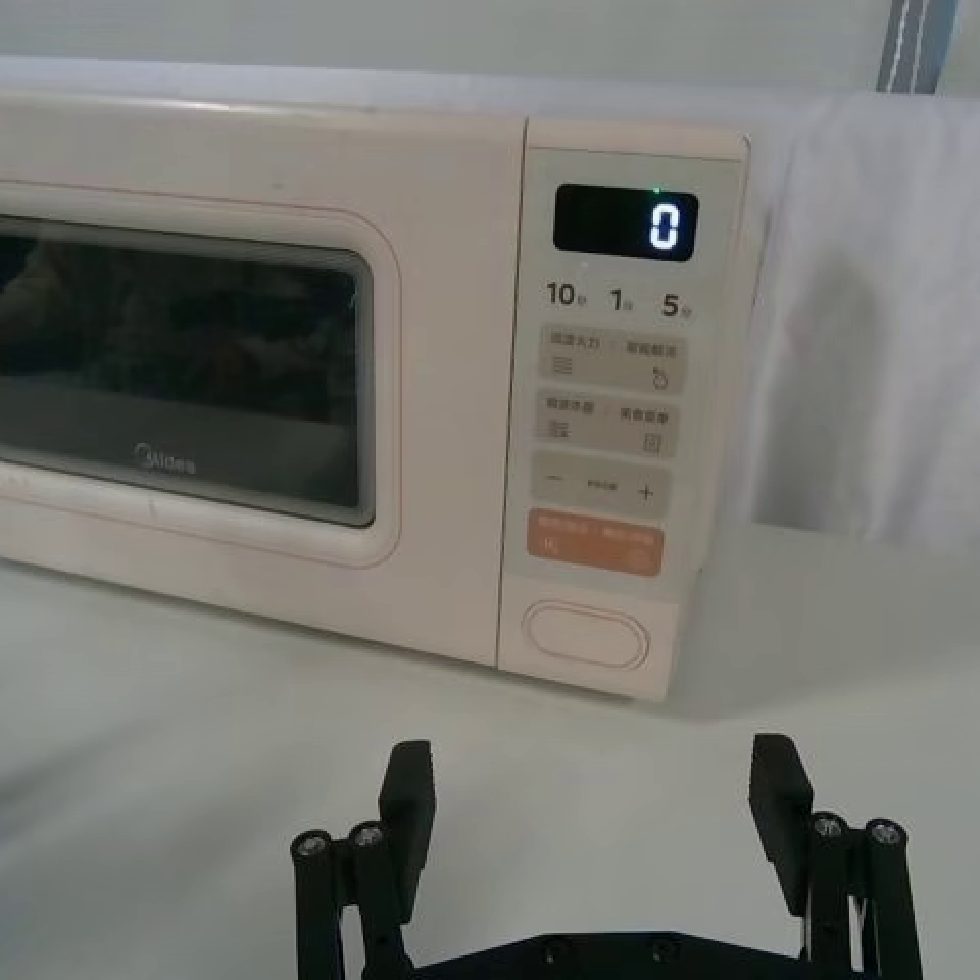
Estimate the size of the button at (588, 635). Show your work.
True span ~ 5.8 cm
Endpoints: (523, 623), (647, 646)
Span in pixels = sqrt((647 - 523)**2 + (646 - 623)**2) = 126 px
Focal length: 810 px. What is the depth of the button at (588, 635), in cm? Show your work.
Distance from the camera = focal length * true span / span in pixels = 810 * 5.8 / 126 = 37.3 cm
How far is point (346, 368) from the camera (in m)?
0.35
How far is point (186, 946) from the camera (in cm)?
25.7
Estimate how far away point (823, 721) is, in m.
0.39
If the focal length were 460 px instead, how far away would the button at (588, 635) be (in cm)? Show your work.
Distance from the camera = focal length * true span / span in pixels = 460 * 5.8 / 126 = 21.2 cm
